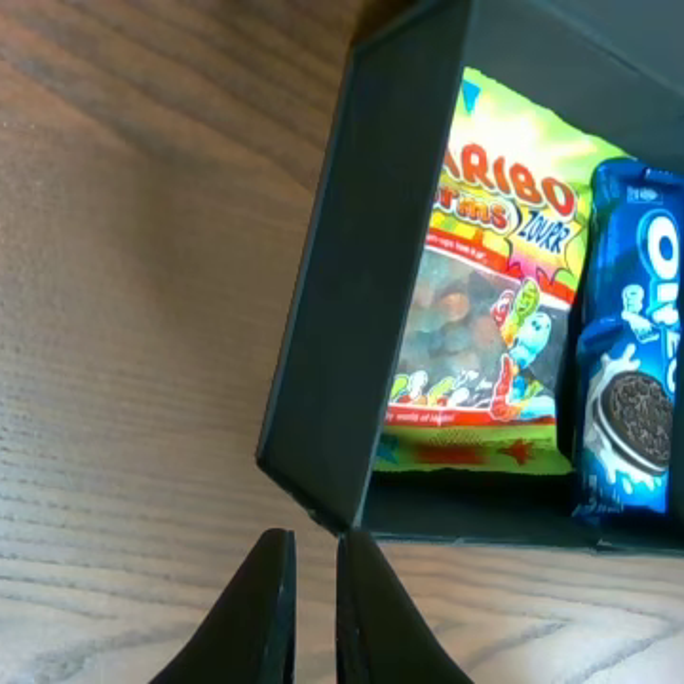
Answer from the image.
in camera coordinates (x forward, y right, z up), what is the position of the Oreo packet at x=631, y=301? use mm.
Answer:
(291, 151, 19)
